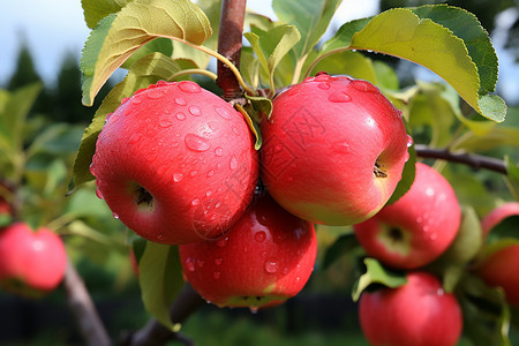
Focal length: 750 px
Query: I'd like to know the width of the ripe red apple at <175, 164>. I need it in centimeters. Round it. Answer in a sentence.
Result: The real-world width of the ripe red apple at <175, 164> is close to 7 centimeters.
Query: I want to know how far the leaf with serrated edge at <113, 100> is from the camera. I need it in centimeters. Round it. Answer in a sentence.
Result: From where the picture was taken, the leaf with serrated edge at <113, 100> is about 38 centimeters away.
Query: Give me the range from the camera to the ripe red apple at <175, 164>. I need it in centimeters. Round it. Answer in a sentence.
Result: Seen from the camera, the ripe red apple at <175, 164> lies at a depth of 34 centimeters.
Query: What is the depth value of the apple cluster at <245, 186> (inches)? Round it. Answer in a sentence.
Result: The estimated depth of the apple cluster at <245, 186> from the camera is 14 inches.
